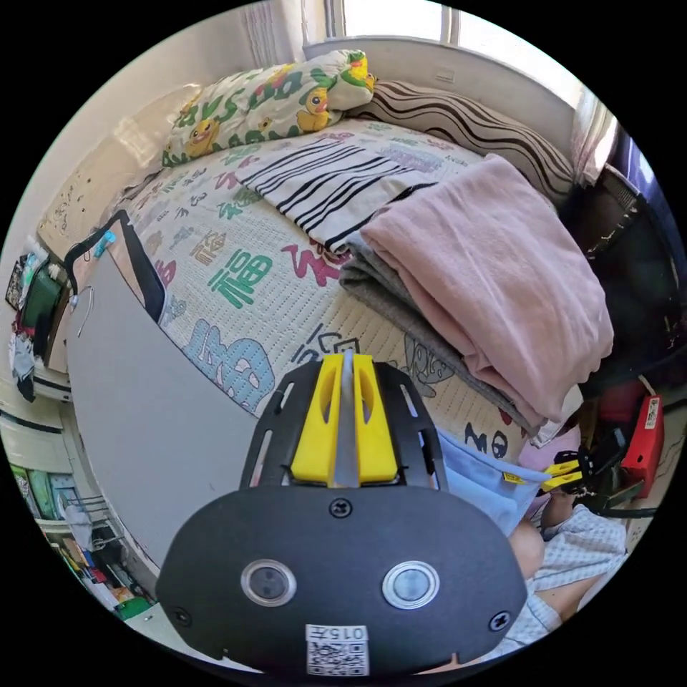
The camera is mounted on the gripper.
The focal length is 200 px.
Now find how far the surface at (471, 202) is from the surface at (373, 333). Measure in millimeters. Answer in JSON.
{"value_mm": 207}
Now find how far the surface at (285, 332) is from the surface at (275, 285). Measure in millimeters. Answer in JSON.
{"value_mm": 74}
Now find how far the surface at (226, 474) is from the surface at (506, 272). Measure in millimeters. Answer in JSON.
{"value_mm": 385}
